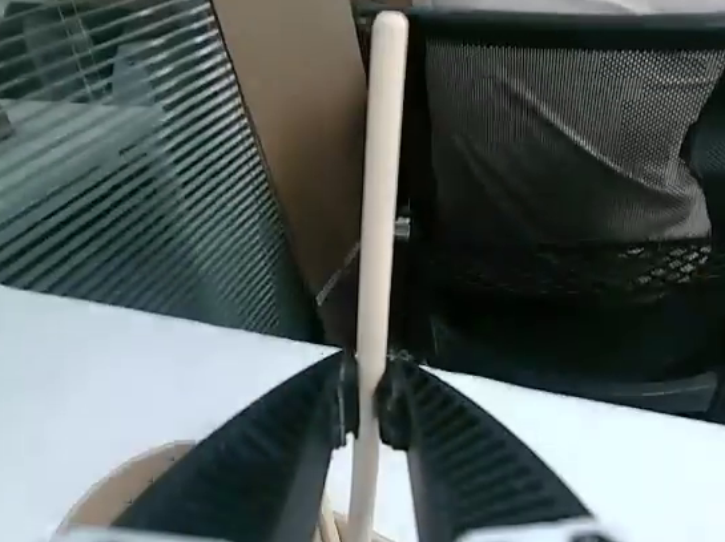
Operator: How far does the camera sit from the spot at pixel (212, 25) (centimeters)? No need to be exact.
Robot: 101 cm
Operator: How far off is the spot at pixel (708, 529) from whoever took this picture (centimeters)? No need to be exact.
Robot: 35 cm
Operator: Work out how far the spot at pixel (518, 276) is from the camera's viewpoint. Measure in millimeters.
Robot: 743 mm
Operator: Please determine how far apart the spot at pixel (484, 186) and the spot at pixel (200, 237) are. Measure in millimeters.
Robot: 548 mm
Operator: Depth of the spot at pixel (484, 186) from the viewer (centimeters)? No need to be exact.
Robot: 68 cm
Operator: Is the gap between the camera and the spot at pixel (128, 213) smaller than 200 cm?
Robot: yes
